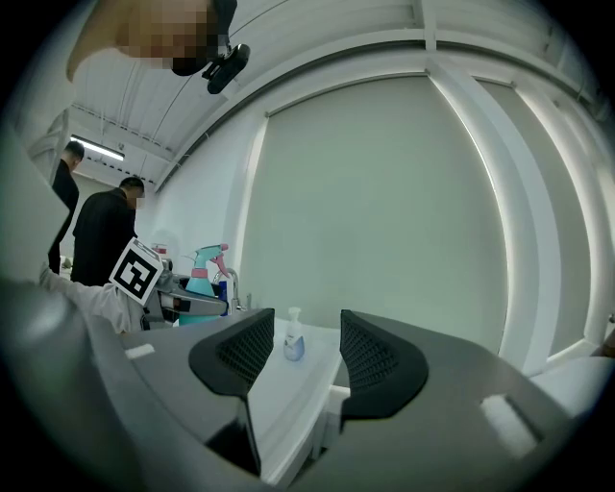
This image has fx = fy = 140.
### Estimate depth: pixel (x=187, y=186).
54.3 inches

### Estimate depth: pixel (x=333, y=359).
13.5 inches

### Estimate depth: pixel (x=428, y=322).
17.8 inches

